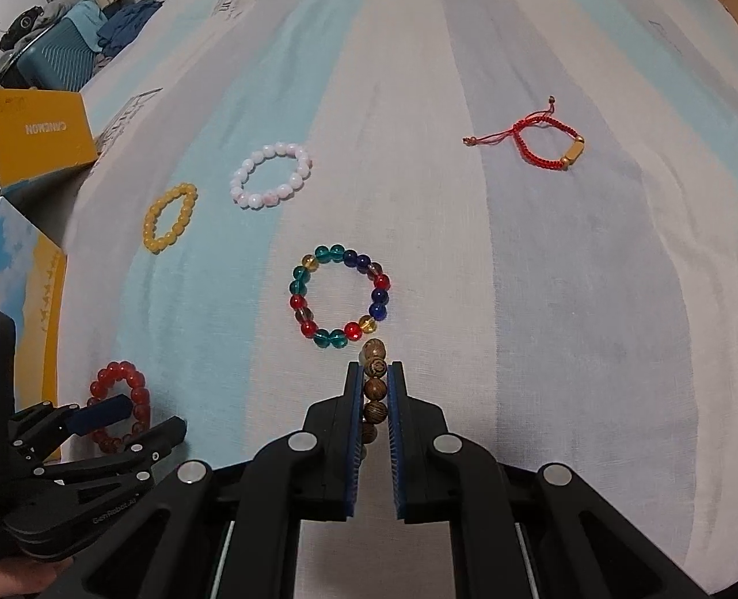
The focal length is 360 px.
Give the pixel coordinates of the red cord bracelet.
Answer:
[539,142]

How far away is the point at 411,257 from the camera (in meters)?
0.22

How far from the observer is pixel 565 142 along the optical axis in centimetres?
24.4

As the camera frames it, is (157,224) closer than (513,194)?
No

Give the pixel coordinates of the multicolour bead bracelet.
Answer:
(341, 299)

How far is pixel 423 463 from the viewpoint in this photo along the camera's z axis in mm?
72

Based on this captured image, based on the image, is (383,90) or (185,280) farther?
(383,90)

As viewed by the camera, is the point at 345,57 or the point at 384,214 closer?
the point at 384,214

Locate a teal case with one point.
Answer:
(64, 56)

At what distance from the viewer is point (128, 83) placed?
53.1 centimetres

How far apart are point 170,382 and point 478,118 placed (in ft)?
1.06

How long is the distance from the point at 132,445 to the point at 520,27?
63.5 centimetres

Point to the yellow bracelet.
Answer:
(171, 218)

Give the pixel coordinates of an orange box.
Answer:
(41,134)

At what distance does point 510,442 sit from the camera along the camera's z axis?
0.17 meters

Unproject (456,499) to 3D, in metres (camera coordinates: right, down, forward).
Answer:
(0.017, 0.041, 0.063)

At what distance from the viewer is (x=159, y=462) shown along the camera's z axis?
0.624ft

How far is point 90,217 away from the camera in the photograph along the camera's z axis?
31.1 cm

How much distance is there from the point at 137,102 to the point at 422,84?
0.50m

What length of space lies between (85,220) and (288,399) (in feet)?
1.12

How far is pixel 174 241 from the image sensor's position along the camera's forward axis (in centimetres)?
26.5

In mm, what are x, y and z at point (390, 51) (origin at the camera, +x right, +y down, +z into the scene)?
(25, -307, 362)

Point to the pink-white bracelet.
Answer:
(272,175)
